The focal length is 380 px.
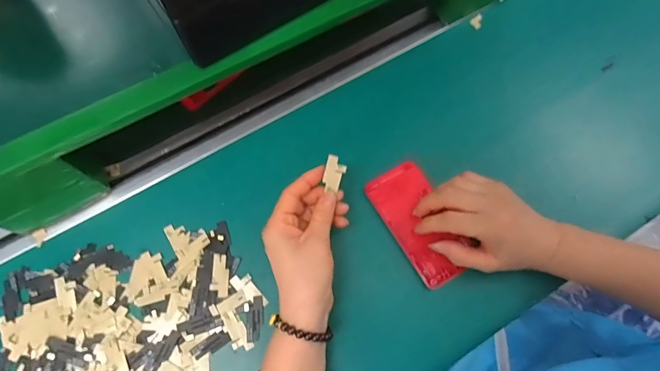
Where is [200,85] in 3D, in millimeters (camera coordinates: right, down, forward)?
(-109, -84, 325)

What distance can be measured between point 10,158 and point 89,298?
0.482 feet

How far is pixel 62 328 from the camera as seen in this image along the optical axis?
35.1cm

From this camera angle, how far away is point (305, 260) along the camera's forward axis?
31.6cm

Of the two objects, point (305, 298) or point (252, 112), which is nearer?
point (305, 298)

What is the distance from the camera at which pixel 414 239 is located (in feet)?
1.24

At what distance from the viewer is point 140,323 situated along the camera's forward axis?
35.7cm

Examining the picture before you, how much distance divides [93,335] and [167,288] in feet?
0.24

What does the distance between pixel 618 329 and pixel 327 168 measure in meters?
0.35

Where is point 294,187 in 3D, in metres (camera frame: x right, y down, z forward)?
(-0.032, 0.001, 0.341)

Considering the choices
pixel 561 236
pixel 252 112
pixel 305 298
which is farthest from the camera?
pixel 252 112

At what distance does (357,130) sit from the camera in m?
0.45

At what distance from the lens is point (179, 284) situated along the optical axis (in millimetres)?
367

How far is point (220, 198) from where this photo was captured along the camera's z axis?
15.66 inches

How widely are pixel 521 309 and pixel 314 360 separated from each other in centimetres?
21.0

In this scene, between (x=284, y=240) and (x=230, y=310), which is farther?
(x=230, y=310)

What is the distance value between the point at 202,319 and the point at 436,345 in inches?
8.69

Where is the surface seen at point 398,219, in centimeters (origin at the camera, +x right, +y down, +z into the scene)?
(6.9, 3.4, 38.7)

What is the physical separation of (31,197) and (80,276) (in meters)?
0.09

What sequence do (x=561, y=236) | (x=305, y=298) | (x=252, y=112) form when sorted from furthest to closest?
(x=252, y=112) > (x=561, y=236) > (x=305, y=298)

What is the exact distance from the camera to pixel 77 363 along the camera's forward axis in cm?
34.1

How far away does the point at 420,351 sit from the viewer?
359 millimetres

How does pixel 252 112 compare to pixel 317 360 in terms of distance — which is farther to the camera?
pixel 252 112
